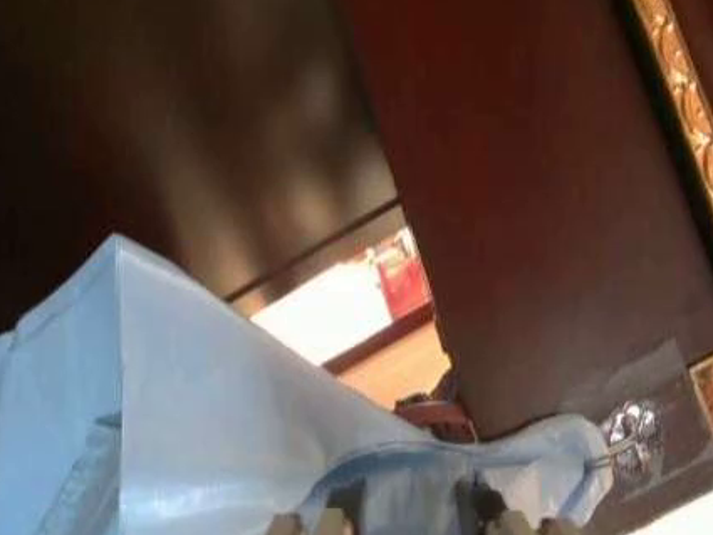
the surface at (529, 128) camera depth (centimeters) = 27
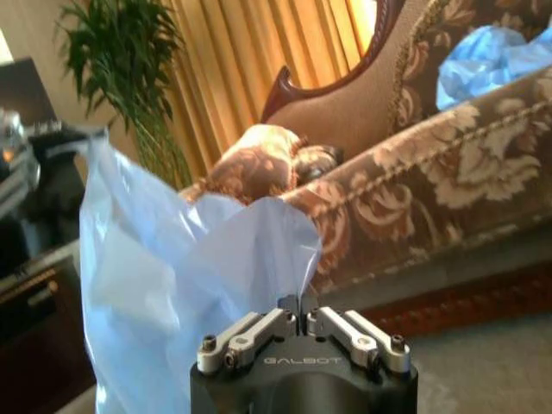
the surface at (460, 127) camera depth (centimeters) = 62
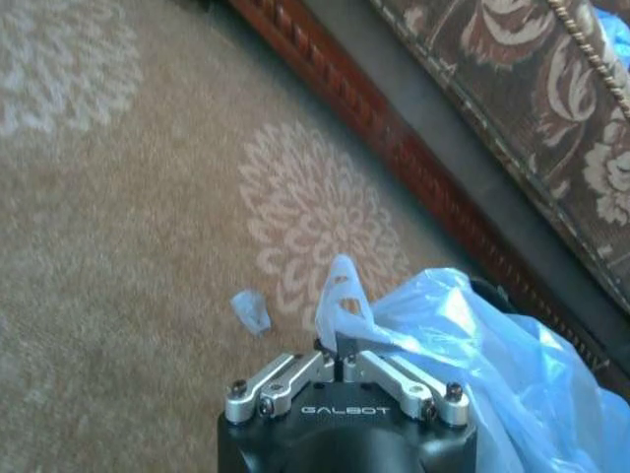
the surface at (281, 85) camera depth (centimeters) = 73
